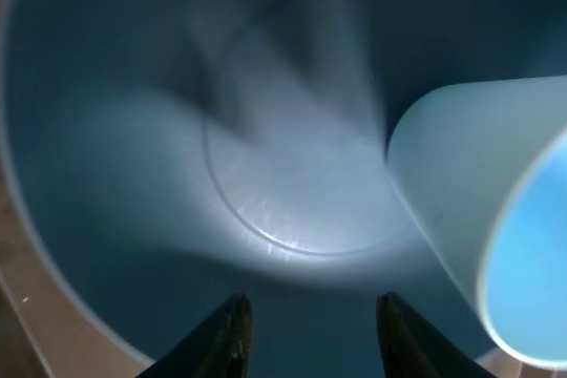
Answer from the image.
Distance between end-effector fingertips and the light-blue cup?
=> 65 mm
